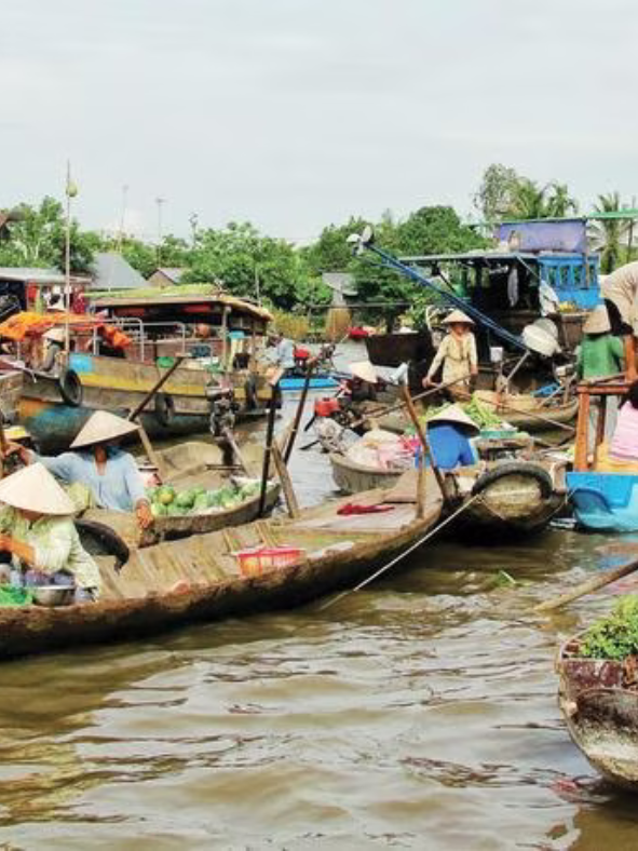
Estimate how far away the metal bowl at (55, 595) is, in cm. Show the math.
Edge pixels: (31, 595), (74, 595)
Physical span: about 20.9 cm
Span in pixels = 74 - 31 = 43 px
Focal length: about 1330 px
Depth = focal length * physical span / span in pixels = 1330 * 20.9 / 43 = 646.4 cm
